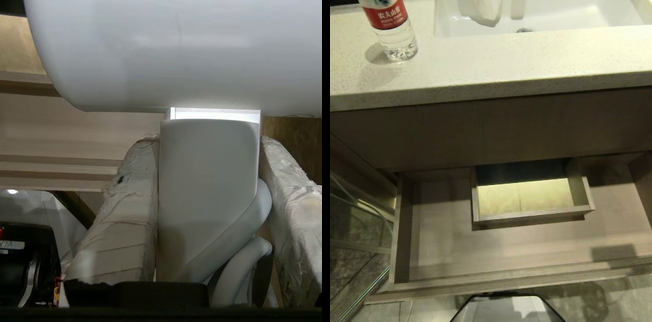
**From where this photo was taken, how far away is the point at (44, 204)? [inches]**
Looks like 29 inches.

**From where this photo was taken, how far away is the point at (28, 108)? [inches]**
Looks like 28 inches.

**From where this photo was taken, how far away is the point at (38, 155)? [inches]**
Looks like 28 inches.

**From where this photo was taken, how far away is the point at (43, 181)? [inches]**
Looks like 20 inches.

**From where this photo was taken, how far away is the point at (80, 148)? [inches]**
Looks like 28 inches.

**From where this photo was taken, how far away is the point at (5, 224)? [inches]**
Looks like 29 inches.

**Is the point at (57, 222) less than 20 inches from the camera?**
No

